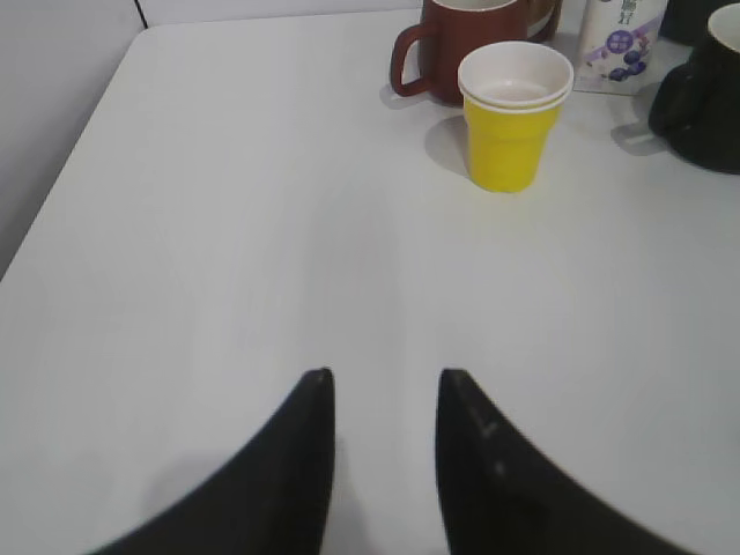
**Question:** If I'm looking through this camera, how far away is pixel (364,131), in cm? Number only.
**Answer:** 46.5

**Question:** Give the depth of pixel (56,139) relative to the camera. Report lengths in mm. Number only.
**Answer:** 507

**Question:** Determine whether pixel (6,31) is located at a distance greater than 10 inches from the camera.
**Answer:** yes

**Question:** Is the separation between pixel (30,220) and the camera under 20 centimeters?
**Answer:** no

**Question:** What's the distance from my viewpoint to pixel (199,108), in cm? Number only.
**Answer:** 50.2

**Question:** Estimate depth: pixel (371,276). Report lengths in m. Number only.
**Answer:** 0.363

